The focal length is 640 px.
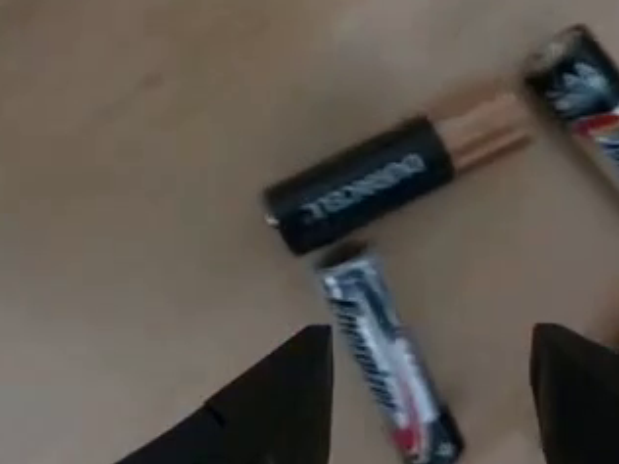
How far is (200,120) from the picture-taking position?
0.387ft

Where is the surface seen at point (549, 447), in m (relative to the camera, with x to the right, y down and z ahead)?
(0.036, 0.033, 0.092)

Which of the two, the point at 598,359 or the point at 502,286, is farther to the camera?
the point at 502,286

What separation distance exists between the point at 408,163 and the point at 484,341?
4.7cm

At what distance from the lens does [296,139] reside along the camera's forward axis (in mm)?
120

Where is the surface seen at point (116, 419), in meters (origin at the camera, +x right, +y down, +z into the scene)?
(-0.039, 0.038, 0.132)

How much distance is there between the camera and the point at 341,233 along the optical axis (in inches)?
4.47

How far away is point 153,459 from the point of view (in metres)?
0.063

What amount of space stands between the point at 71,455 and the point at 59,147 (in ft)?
0.206

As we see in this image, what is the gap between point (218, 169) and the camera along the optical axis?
0.395ft

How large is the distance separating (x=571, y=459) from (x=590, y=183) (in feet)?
0.205

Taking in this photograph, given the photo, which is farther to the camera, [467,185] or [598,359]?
[467,185]

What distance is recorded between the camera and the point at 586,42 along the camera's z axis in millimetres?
108

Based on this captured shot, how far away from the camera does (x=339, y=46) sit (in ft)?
0.381

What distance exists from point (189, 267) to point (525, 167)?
69 millimetres

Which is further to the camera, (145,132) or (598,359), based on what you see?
(145,132)

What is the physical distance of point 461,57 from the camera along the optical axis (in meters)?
0.118

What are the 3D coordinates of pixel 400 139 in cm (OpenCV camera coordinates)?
(1.6, -1.6, 11.1)

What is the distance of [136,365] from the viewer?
0.129m

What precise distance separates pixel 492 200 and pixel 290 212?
4.3cm

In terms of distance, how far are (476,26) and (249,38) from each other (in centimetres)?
4.2
